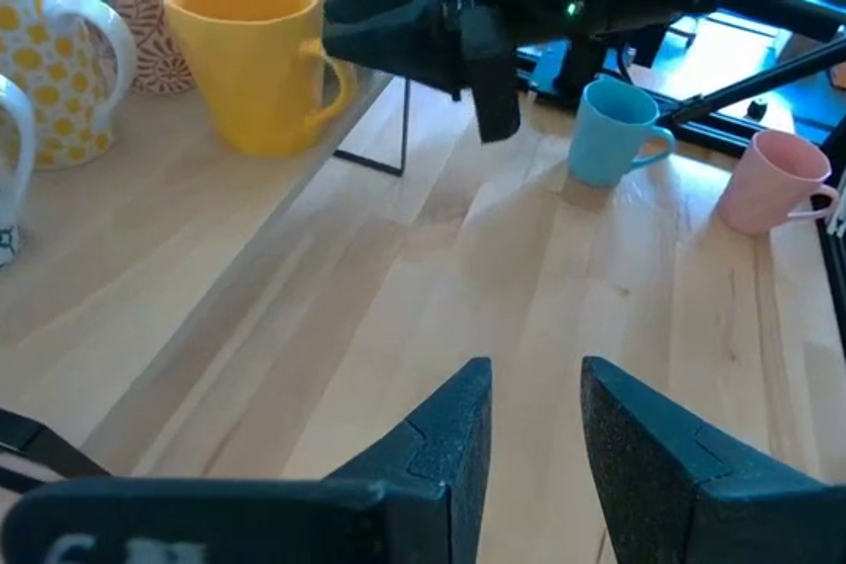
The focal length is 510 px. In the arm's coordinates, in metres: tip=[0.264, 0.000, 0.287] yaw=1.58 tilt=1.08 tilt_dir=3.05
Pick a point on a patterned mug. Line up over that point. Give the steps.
Patterned mug: at (3, 201)
Where the gripper would land: below the image
Gap right in the image ≈ -0.238 m
Gap up in the image ≈ 0.140 m
Image right, in the arm's axes = (cos(yaw), sin(yaw)) = (cos(1.58), sin(1.58)) = (-0.009, 1.000)
Image up, in the arm's axes = (-sin(yaw), cos(yaw)) = (-1.000, -0.009)
Move = gap right × image right + gap up × image up = -0.238 × (-0.009, 1.000) + 0.140 × (-1.000, -0.009) = (-0.138, -0.239) m
Goal = tip + move = (0.264, 0.000) + (-0.138, -0.239) = (0.126, -0.239) m
Distance to move = √((-0.138)² + (-0.239)²) = 0.276 m
Lined up already (within 0.02 m)? 0.276 ≥ 0.02, so no
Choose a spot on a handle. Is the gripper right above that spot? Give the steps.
Handle: at (112, 30)
Where the gripper would land: below the image
Gap right in the image ≈ -0.206 m
Gap up in the image ≈ 0.222 m
Image right, in the arm's axes = (cos(yaw), sin(yaw)) = (cos(1.58), sin(1.58)) = (-0.009, 1.000)
Image up, in the arm's axes = (-sin(yaw), cos(yaw)) = (-1.000, -0.009)
Move = gap right × image right + gap up × image up = -0.206 × (-0.009, 1.000) + 0.222 × (-1.000, -0.009) = (-0.220, -0.208) m
Goal = tip + move = (0.264, 0.000) + (-0.220, -0.208) = (0.044, -0.208) m
Distance to move = √((-0.220)² + (-0.208)²) = 0.303 m
Lined up (within 0.02 m)? 0.303 ≥ 0.02, so no
